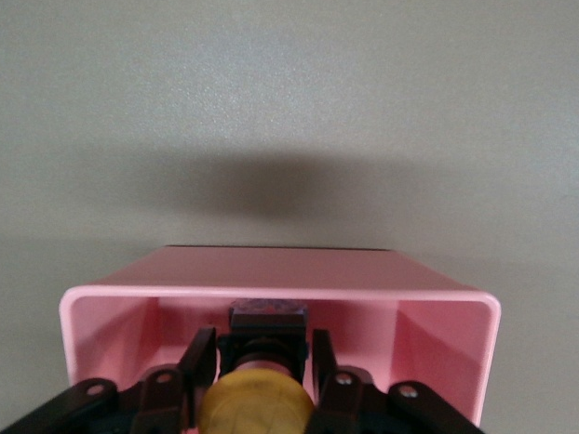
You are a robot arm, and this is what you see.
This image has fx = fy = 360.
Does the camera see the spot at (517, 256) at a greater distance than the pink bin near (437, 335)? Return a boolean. True
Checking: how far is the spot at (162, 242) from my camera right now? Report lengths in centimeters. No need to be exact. 18 cm.
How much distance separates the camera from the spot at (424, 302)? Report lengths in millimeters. 170 mm.
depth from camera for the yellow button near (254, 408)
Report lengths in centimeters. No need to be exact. 11 cm.
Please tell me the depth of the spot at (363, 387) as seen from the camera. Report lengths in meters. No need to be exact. 0.12 m.
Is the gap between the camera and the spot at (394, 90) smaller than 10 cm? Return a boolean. False
